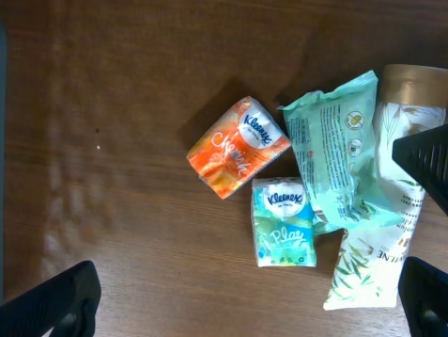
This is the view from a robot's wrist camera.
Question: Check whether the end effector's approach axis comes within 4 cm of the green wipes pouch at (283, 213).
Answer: No.

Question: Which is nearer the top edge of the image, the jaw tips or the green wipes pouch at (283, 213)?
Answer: The green wipes pouch at (283, 213).

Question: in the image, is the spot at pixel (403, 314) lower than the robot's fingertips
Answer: Yes.

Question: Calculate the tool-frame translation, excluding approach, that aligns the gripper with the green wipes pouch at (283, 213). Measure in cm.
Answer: right: 2.6, then down: 7.2

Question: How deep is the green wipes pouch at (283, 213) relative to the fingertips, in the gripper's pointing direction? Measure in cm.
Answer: 14.0

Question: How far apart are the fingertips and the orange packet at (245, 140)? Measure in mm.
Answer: 164

